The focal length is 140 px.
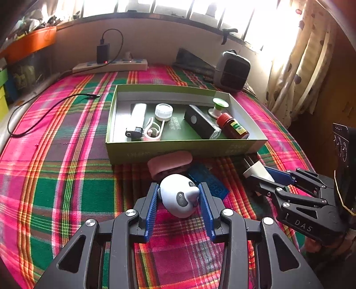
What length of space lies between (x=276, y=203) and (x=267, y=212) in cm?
5.7

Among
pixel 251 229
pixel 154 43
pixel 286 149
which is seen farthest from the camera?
pixel 154 43

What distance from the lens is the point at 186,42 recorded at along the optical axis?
0.41 m

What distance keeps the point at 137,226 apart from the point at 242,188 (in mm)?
149

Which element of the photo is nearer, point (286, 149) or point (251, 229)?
point (251, 229)

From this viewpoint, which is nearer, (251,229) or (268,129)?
(251,229)

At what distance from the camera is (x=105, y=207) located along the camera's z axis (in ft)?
0.37

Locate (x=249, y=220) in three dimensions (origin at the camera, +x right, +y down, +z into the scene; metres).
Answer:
(0.045, 0.043, 0.070)

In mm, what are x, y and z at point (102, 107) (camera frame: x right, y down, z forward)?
(-135, -77, 209)

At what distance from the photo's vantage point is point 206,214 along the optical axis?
0.270 ft

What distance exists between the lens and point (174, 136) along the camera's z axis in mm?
197

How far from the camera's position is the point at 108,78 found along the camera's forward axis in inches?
11.88

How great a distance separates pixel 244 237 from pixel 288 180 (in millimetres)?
146

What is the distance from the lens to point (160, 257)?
0.314 feet

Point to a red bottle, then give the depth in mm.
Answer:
(232, 128), 206 mm

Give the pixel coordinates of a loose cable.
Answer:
(46, 113)

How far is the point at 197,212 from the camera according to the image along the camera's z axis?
13.3 centimetres

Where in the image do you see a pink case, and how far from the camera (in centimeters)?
(170, 162), 14.2 centimeters

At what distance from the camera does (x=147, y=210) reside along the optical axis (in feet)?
0.26

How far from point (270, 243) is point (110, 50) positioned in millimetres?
604

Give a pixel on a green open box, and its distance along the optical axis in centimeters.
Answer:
(208, 148), 16.7 centimeters

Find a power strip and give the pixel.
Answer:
(111,66)
